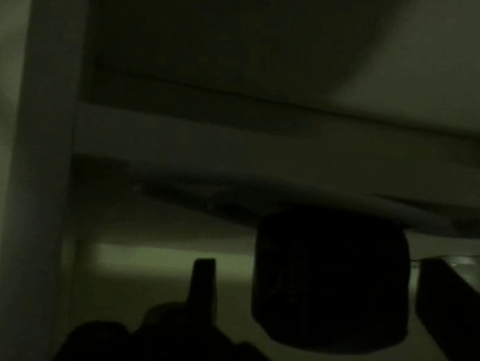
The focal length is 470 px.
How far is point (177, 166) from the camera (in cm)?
11.6
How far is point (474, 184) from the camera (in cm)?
14.8
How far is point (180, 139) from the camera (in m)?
0.12
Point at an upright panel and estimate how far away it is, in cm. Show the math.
Position in the image: (35, 209)
Endpoints: (4, 210), (64, 217)
Span in pixels = √((64 − 4)² + (217 − 210)²) = 60 px
True span ≈ 1.2 cm
Depth = focal length × true span / span in pixels = 470 × 1.2 / 60 = 9.4 cm
